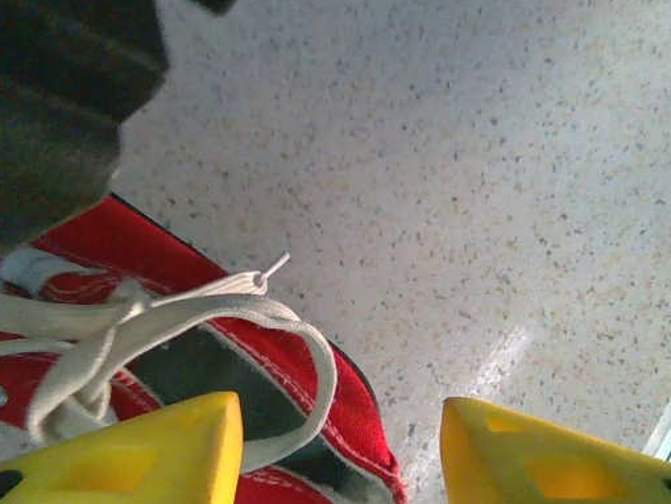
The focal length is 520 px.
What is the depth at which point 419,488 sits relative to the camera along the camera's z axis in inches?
8.41

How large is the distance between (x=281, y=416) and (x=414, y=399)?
0.087 meters

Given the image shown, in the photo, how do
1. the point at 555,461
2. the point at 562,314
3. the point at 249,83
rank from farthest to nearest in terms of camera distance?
the point at 562,314, the point at 249,83, the point at 555,461

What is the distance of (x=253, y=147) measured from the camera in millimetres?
218

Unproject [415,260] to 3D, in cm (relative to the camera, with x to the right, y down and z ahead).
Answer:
(3.6, 0.4, 22.8)

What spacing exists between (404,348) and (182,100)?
0.462ft

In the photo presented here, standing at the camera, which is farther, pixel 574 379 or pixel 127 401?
pixel 574 379

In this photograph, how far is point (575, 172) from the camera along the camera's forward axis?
256mm

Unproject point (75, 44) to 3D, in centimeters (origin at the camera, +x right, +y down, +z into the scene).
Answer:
(-2.4, -1.9, 4.6)

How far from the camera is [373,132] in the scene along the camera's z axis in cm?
23.3

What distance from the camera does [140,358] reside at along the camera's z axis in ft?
0.455

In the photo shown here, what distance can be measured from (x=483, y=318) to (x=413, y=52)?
13.0 centimetres

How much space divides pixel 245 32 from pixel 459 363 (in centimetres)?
17.4

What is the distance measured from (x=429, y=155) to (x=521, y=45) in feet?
0.276

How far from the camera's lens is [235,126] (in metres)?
0.217

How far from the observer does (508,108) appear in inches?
9.95

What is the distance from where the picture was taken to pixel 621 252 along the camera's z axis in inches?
10.07

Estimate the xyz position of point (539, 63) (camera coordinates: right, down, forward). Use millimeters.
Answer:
(106, -97, 262)

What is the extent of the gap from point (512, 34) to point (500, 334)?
0.501ft

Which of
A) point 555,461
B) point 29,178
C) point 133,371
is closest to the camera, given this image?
point 29,178

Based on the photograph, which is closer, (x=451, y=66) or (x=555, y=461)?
(x=555, y=461)

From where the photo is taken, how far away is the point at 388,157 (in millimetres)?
233

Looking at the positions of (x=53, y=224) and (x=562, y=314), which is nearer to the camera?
(x=53, y=224)
